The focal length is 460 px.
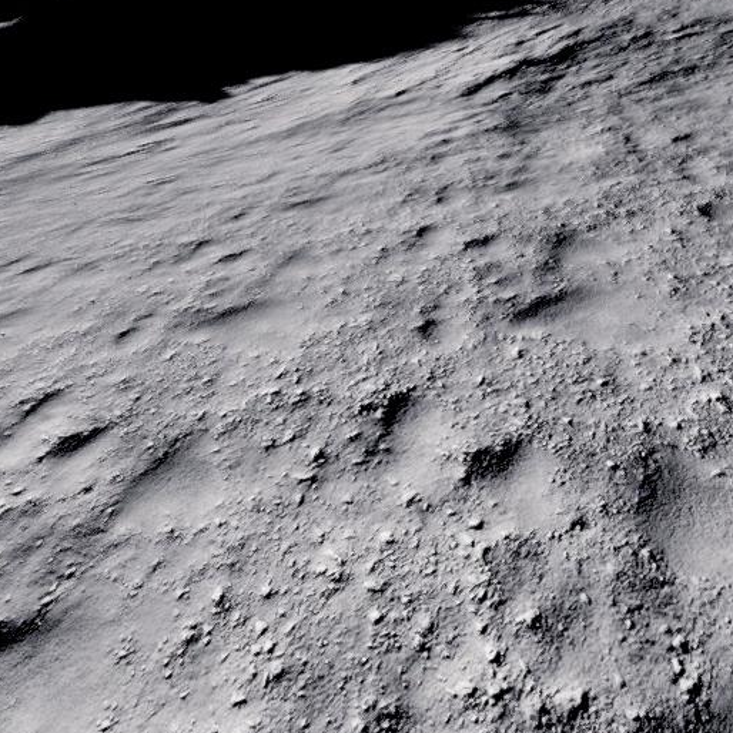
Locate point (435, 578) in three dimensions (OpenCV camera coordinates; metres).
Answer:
(0.46, 1.41, 3.15)

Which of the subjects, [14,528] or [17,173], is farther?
[17,173]

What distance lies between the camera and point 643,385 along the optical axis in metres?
4.25

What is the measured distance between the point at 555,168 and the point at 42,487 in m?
9.60

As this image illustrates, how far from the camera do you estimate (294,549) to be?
11.3 ft

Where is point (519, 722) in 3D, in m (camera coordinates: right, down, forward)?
(0.80, 1.86, 2.51)

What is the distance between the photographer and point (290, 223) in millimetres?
8610

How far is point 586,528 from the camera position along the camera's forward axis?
3.30m

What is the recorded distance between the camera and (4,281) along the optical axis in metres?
8.33

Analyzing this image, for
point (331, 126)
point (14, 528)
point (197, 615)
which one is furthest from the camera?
point (331, 126)

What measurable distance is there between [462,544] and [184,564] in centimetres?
206

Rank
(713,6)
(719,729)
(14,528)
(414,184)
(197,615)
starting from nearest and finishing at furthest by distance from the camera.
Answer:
(719,729) < (197,615) < (14,528) < (414,184) < (713,6)

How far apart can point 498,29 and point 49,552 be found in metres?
25.5

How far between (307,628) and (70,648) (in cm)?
161

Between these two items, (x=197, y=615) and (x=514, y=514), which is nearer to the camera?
(x=197, y=615)

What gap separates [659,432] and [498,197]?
5.65m

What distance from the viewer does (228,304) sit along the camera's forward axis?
21.3 feet

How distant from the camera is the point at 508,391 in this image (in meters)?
4.41

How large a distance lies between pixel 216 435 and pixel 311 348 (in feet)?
4.97

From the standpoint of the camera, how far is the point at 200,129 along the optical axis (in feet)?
58.0

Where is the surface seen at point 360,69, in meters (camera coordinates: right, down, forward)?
(-0.31, -14.00, 20.75)

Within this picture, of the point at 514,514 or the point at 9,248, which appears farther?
the point at 9,248

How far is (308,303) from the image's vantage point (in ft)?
20.5
